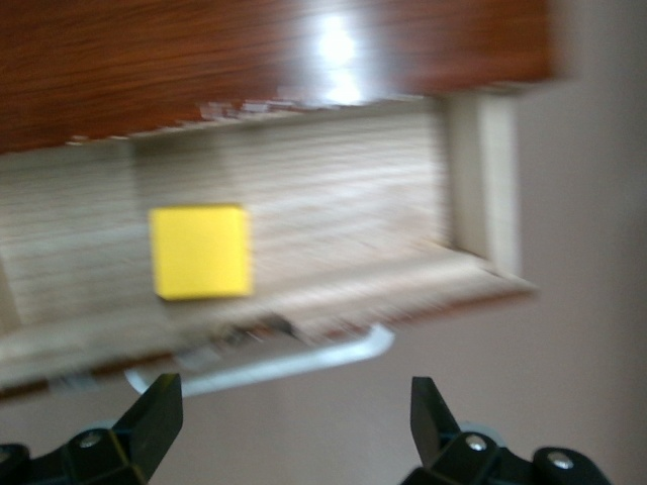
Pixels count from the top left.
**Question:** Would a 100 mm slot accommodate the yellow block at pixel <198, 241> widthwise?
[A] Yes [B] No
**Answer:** A

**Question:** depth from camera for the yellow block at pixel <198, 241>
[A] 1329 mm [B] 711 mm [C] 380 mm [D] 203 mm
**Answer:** D

